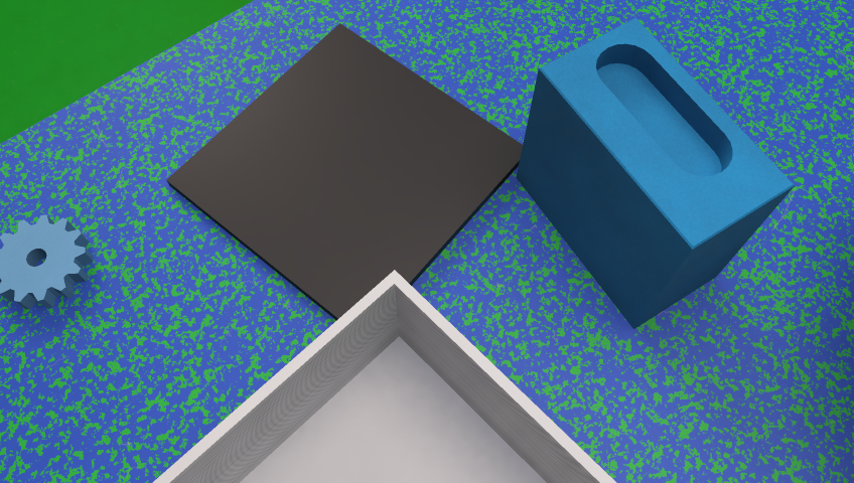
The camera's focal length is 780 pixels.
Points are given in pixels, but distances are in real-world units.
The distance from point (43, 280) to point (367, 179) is 0.121 m.
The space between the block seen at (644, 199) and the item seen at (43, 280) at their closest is 0.162 m.
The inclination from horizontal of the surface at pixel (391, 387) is 0°.
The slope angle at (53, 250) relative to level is 0°.
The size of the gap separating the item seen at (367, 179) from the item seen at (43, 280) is 0.036 m.
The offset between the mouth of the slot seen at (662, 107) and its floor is 0.010 m.
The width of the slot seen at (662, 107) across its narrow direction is 0.019 m.
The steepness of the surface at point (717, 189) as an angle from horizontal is 0°.
